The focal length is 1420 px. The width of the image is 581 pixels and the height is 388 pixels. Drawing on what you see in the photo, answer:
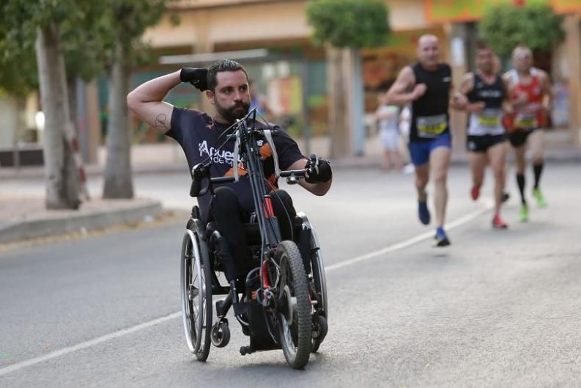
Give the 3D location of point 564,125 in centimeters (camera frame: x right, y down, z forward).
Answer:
(753, -189, 3926)

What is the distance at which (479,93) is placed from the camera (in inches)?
618

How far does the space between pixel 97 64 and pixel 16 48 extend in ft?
40.4

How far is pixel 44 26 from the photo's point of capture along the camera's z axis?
19.0 metres

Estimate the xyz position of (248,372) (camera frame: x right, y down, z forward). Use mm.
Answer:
(-209, 881, 7011)

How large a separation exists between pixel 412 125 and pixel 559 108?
2593 centimetres

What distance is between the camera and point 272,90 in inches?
1547

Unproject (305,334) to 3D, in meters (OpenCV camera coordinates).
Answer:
(0.07, 0.65, 6.59)

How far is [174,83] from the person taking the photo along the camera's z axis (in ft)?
24.8

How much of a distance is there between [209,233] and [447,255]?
5.96 m

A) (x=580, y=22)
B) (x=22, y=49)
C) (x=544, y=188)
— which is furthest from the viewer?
(x=580, y=22)

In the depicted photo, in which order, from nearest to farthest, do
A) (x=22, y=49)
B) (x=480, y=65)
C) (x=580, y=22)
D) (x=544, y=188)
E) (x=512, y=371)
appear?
(x=512, y=371) → (x=480, y=65) → (x=22, y=49) → (x=544, y=188) → (x=580, y=22)

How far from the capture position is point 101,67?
104 feet

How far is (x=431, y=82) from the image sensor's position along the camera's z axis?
45.8ft

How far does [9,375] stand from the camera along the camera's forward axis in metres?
7.37

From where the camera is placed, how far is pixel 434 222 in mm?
16896

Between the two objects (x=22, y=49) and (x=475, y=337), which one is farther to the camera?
(x=22, y=49)

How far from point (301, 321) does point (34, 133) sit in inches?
1523

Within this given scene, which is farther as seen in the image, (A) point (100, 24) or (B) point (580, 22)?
(B) point (580, 22)

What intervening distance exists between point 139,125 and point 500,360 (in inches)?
1344

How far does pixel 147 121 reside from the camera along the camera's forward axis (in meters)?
7.74

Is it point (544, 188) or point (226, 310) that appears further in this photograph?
point (544, 188)

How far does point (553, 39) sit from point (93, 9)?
20.3m
